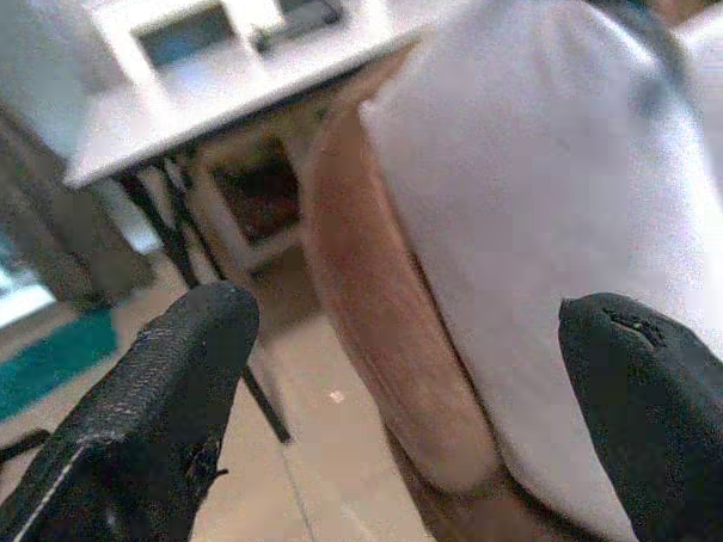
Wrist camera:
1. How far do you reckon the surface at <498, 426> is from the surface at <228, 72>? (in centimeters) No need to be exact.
72 centimeters
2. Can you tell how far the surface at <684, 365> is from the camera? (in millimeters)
68 millimeters
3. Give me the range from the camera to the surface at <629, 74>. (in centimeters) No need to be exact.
24 centimeters
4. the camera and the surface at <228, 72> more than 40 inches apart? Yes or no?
No
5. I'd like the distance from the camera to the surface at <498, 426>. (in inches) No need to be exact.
18 inches
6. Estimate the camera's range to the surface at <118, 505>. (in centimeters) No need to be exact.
6 centimeters
